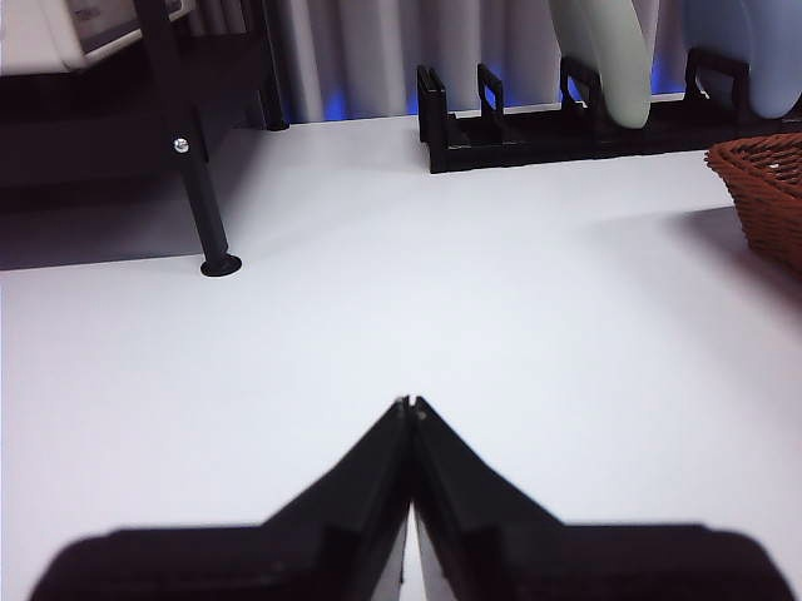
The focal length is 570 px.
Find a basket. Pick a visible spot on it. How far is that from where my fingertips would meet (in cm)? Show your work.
Where the fingertips would meet: pixel (410, 416), depth ~ 13.3 cm
Basket: pixel (775, 190), depth ~ 33.3 cm
Forward = object depth - fingertip depth = 33.3 - 13.3 = 20.0 cm
Right of the fingertips ~ 21.2 cm
Down from the fingertips ~ -9.1 cm
Total distance = sqrt(forward**2 + right**2 + down**2) = sqrt(20.0**2 + 21.2**2 + (-9.1)**2) = 30.5 cm
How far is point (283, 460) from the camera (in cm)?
26.3
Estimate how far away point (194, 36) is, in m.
0.68
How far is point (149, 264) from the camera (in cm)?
43.2
